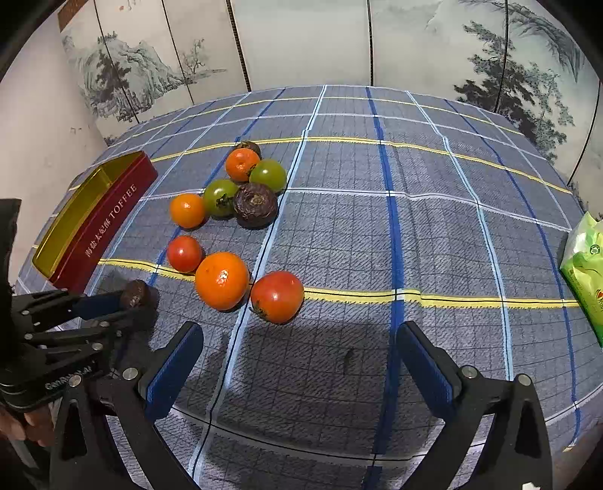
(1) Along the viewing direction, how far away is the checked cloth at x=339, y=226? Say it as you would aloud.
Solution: nineteen centimetres
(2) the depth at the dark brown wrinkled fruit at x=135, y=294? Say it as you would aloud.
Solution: fifteen centimetres
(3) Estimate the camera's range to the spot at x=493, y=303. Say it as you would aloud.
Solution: thirteen centimetres
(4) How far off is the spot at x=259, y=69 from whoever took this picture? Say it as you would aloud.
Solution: sixty-nine centimetres
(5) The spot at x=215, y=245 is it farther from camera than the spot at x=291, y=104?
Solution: no
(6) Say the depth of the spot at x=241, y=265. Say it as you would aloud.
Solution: fifteen centimetres
